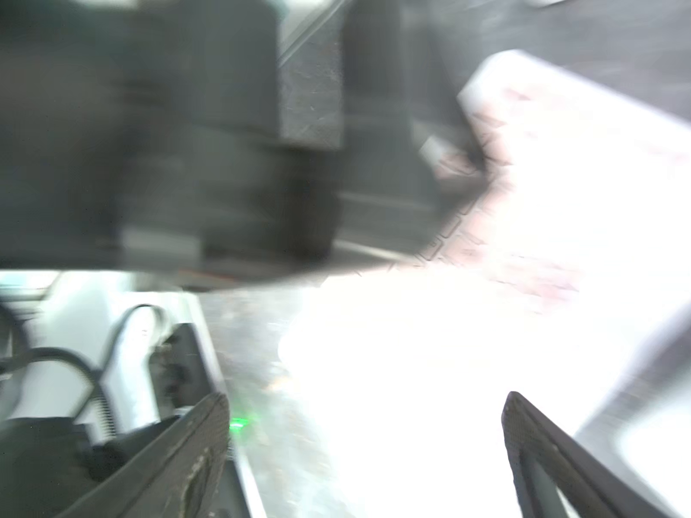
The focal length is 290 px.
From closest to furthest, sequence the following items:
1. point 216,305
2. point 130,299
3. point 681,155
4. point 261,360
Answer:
point 681,155 < point 261,360 < point 216,305 < point 130,299

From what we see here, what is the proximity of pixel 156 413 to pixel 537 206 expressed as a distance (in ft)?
1.12

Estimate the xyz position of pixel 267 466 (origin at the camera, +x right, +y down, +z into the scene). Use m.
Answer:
(-0.057, 0.144, 0.224)

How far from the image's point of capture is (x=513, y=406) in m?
0.09

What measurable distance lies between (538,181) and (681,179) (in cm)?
5.9

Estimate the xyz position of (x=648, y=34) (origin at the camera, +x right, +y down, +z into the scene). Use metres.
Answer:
(0.159, -0.109, 0.138)

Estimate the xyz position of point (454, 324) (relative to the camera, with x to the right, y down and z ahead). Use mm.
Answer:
(66, 36, 170)

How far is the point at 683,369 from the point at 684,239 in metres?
0.06

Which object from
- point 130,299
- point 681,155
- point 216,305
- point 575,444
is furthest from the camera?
point 130,299

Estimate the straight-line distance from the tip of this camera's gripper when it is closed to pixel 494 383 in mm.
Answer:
99

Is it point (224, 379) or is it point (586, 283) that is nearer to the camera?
point (586, 283)

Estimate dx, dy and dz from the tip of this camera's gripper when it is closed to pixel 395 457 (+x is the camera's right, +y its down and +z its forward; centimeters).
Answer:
(2.4, 6.6, 8.4)

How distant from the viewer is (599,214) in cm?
14.0

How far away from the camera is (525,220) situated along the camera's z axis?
0.16 metres

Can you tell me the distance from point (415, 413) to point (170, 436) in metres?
0.14

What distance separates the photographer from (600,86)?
0.478 feet

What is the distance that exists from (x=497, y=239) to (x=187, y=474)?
16.8 centimetres

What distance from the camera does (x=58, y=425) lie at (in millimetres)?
182

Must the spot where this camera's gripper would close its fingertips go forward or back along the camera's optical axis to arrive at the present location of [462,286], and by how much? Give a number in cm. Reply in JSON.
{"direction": "forward", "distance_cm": 7.4}

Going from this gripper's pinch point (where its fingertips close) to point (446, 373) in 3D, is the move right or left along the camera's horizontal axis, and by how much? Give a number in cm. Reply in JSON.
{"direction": "right", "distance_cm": 5.3}

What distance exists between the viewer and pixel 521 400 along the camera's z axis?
84 millimetres

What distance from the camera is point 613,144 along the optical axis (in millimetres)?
140

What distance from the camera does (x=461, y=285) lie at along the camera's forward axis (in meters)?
0.17

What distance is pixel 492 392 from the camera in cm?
15.7

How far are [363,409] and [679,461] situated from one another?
0.15 m

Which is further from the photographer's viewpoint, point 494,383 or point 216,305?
point 216,305
